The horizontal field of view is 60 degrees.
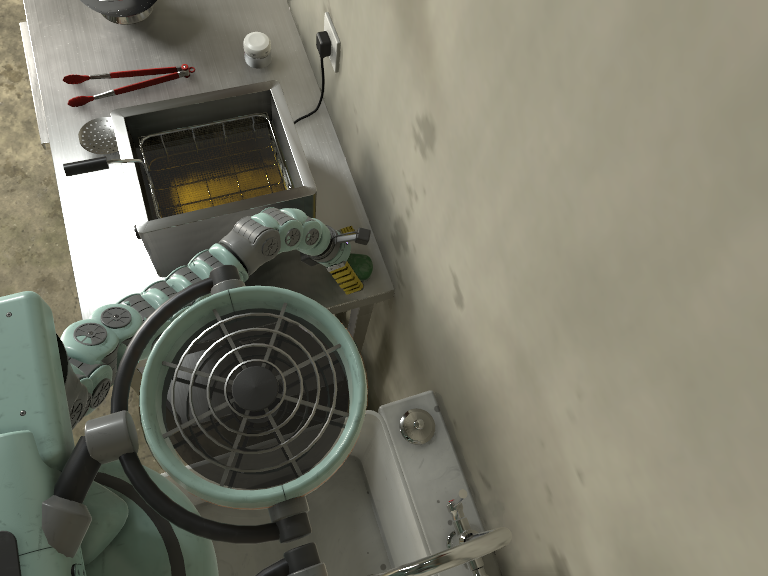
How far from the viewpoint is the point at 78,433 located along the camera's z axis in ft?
6.543

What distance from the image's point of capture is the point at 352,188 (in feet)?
4.773

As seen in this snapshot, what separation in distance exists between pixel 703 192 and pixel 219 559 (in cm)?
126.4

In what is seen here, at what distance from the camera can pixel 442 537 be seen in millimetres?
1175

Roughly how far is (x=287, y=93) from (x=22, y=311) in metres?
0.965

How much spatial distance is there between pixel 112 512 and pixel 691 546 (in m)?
0.575

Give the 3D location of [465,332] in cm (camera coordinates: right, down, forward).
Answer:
(12.7, 6.9, 103.7)

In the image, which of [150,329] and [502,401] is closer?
[150,329]

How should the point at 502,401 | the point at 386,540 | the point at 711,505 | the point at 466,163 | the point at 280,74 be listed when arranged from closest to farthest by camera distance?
the point at 711,505
the point at 466,163
the point at 502,401
the point at 386,540
the point at 280,74

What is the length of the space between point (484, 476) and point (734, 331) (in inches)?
28.29

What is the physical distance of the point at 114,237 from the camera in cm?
134.4

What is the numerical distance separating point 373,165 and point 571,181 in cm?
70.4

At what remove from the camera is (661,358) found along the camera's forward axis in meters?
0.573

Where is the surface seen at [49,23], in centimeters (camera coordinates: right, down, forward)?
(-77.4, -61.2, 154.0)

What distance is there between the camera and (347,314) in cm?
201.3

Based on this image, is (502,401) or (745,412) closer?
(745,412)

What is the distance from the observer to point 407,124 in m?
1.045

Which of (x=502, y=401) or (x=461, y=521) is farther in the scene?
(x=461, y=521)

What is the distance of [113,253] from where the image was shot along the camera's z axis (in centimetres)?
132.9

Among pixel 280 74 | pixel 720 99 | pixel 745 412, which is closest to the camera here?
pixel 720 99

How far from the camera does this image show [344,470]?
4.934 feet

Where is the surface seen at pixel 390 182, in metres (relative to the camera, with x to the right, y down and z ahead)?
(0.012, -0.193, 1.216)

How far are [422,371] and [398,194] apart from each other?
1.229 ft
